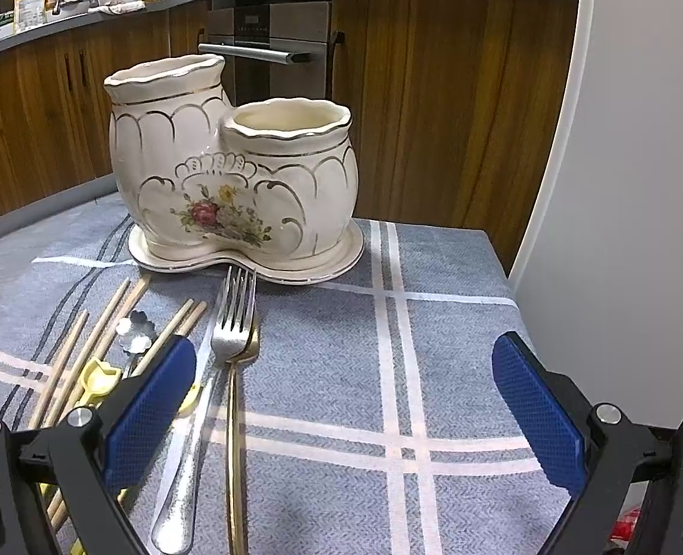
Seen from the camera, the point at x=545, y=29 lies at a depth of 27.1 cm.
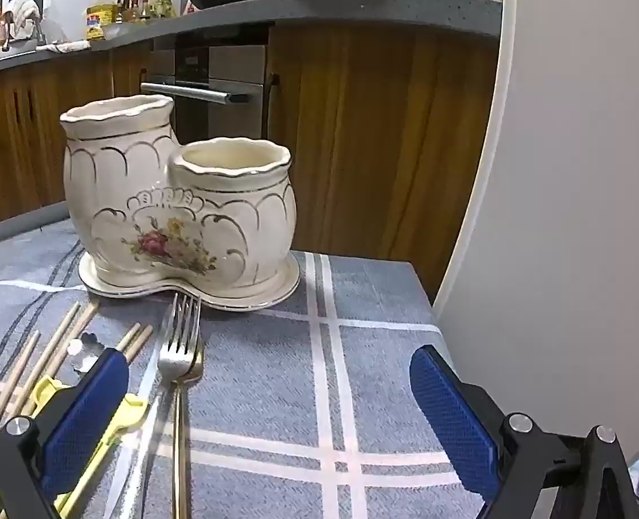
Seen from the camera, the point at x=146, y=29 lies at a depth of 76.2 cm.
